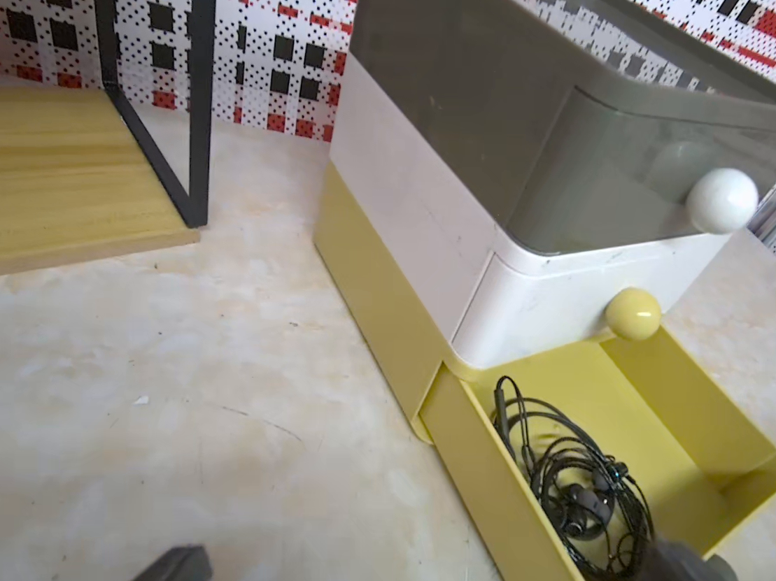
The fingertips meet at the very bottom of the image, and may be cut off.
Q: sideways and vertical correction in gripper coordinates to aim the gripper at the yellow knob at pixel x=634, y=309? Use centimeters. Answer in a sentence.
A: In the tool frame, pointing the fingers straight at the yellow knob at pixel x=634, y=309 calls for a shift of 11.5 centimeters right and 3.2 centimeters down.
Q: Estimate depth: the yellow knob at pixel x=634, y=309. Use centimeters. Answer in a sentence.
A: The distance between the camera and the yellow knob at pixel x=634, y=309 comes out to 25.9 centimeters.
